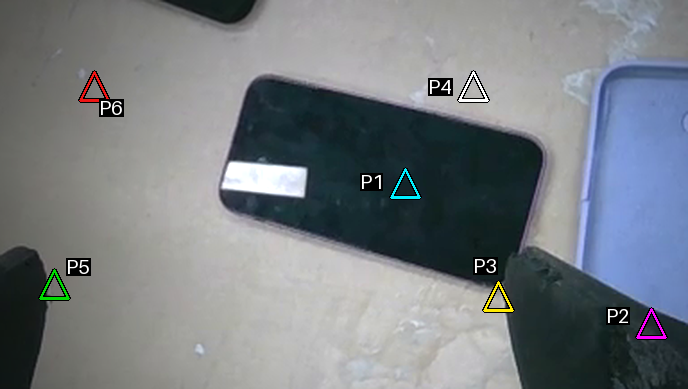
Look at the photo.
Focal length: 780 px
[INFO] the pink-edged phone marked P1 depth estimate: 36 centimetres
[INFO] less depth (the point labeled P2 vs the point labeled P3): the point labeled P2
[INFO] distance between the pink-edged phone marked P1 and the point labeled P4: 6 centimetres
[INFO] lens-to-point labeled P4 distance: 37 centimetres
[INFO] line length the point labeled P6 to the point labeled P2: 37 centimetres
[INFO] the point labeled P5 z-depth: 41 centimetres
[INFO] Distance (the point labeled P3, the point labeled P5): 23 centimetres
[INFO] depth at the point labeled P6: 42 centimetres
